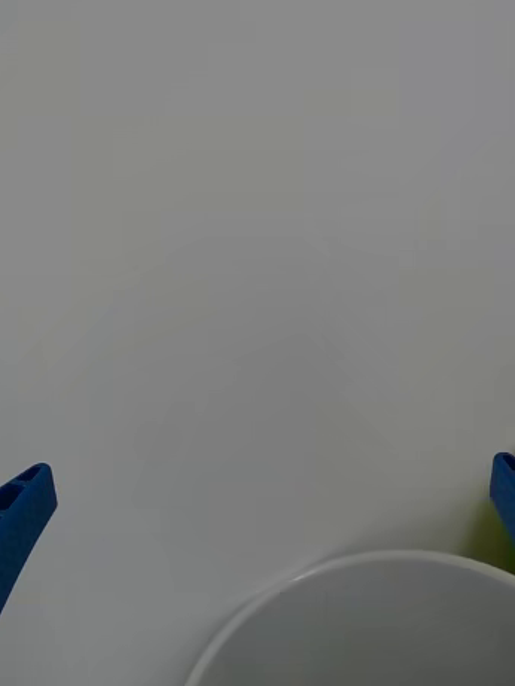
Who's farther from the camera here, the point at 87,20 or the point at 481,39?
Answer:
The point at 481,39, by depth.
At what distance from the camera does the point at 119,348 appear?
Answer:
About 27.5 cm.
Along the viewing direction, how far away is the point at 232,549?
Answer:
It's roughly 32.5 cm from the lens.
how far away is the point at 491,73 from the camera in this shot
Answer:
34.5 cm or so.
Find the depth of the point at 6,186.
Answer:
Somewhere near 25.5 cm.
